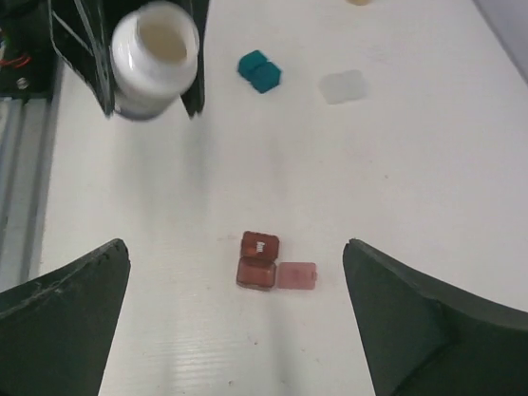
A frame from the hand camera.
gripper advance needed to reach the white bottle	112 mm
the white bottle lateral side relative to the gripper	Left
